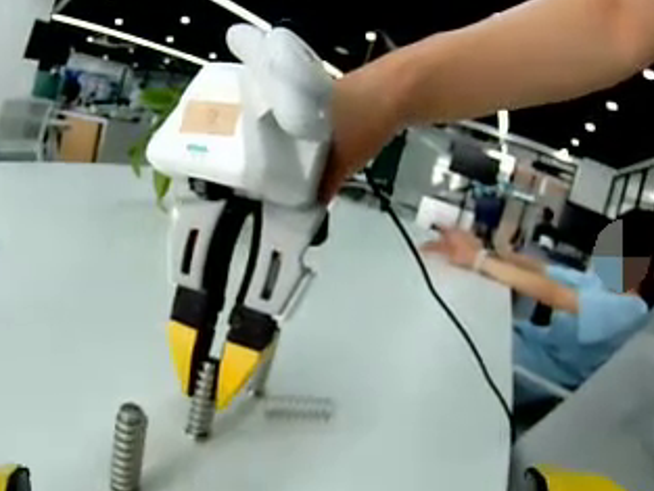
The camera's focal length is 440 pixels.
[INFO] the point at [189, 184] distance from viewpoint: 0.228 metres
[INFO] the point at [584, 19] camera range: 0.231 metres
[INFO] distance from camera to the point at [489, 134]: 6.125 metres
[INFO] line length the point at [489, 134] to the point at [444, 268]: 5.729 metres
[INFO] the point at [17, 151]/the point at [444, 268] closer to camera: the point at [444, 268]
